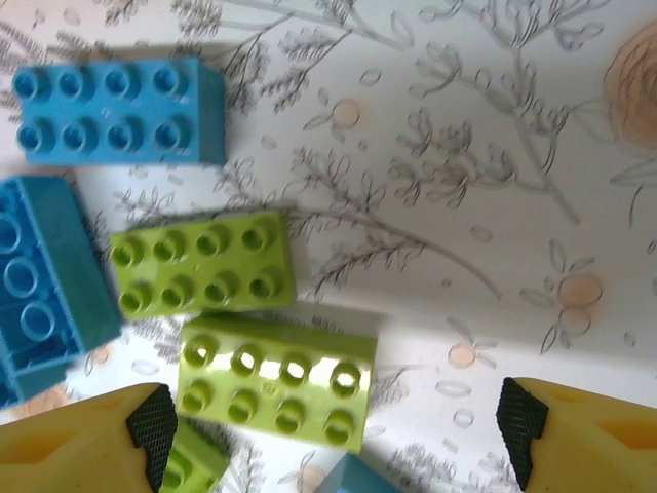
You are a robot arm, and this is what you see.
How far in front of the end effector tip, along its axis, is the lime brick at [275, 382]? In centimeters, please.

2.8 cm along the approach axis.

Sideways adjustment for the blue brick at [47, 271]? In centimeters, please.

About 10.1 cm to the left, I think.

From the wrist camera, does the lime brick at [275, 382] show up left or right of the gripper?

left

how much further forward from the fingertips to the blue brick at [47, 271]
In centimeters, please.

The blue brick at [47, 271] is 5.4 cm ahead.

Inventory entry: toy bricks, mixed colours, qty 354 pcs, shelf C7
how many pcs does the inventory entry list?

It lists 354 pcs.

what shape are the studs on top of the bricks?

The studs are round, like short hollow cylinders.

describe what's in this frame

Blue and lime-green toy bricks lie on a white surface printed with grey plant drawings, with yellow and black gripper fingers at the lower edges.

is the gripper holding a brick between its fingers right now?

No, there's nothing held between the fingers.

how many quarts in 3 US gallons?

12 quarts

